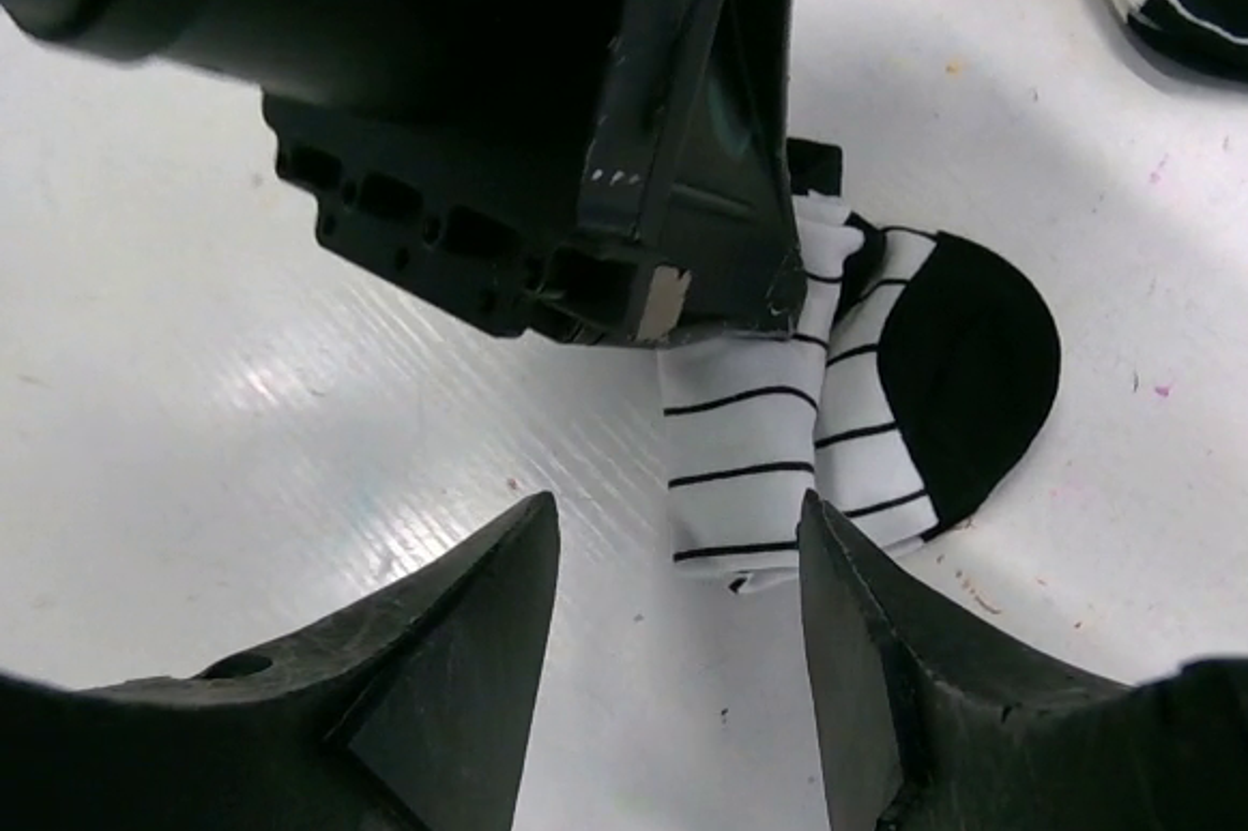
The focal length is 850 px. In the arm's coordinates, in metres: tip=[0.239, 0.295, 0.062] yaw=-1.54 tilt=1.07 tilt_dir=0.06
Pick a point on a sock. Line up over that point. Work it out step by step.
Sock: pixel (742, 396)
Going straight down, the gripper lands at: (691, 530)
Gap right in the picture ≈ 0.012 m
Gap up in the picture ≈ 0.029 m
Picture right, in the arm's axes = (cos(yaw), sin(yaw)) = (cos(-1.54), sin(-1.54)) = (0.031, -1.000)
Picture up, in the arm's axes = (-sin(yaw), cos(yaw)) = (1.000, 0.031)
Move = gap right * picture right + gap up * picture up = 0.012 * (0.031, -1.000) + 0.029 * (1.000, 0.031) = (0.029, -0.011) m
New position = tip + move = (0.239, 0.295) + (0.029, -0.011) = (0.268, 0.284) m
Length of the move = sqrt(0.029^2 + (-0.011)^2) = 0.031 m
Lined up already (within 0.02 m)? 0.031 >= 0.02, so no
